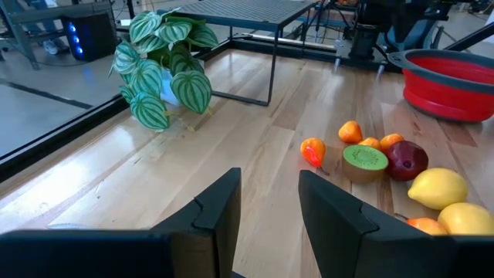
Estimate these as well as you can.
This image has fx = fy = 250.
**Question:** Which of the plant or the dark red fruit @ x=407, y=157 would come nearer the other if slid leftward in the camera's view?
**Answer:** The dark red fruit.

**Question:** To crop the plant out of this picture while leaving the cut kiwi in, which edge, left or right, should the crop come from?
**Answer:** Left.

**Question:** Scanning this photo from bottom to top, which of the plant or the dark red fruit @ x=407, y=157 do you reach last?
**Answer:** The plant.

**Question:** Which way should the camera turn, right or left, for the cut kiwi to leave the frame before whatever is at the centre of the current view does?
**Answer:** Left.

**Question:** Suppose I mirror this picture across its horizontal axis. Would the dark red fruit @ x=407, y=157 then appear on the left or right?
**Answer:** Right.

